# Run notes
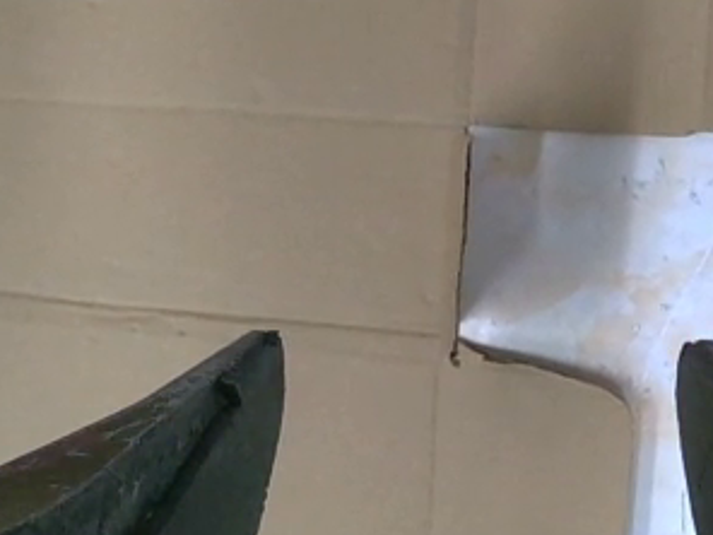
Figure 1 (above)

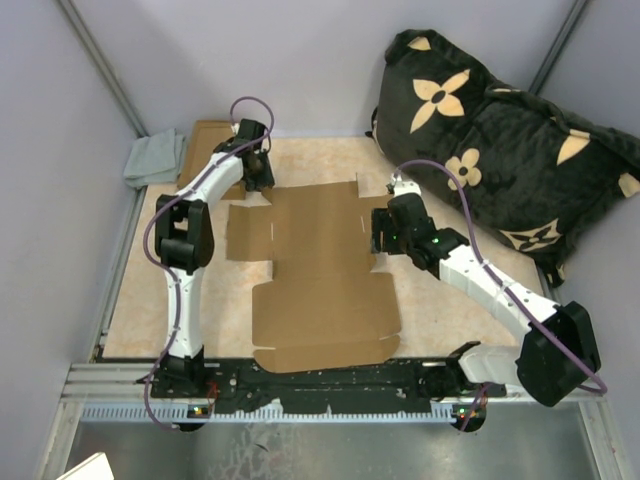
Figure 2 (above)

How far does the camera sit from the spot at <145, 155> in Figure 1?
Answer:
11.7 in or so.
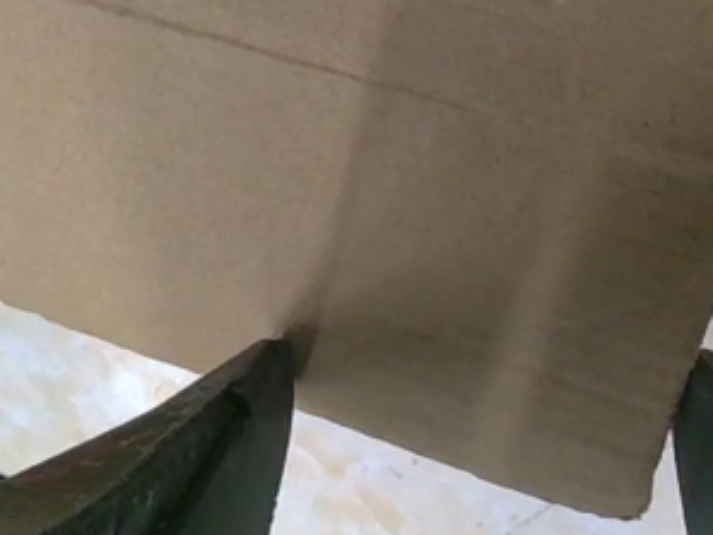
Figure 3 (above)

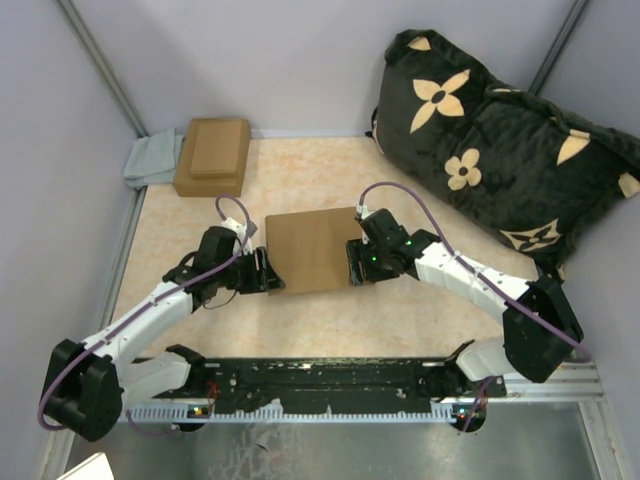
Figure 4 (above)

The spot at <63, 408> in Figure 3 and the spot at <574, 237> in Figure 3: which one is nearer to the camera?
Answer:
Should be the spot at <574, 237> in Figure 3.
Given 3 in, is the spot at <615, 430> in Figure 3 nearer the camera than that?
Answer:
No.
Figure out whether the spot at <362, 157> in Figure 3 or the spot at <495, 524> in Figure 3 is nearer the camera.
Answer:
That's the spot at <362, 157> in Figure 3.
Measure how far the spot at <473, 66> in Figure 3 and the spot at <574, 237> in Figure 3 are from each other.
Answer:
Just about 1.0 in.
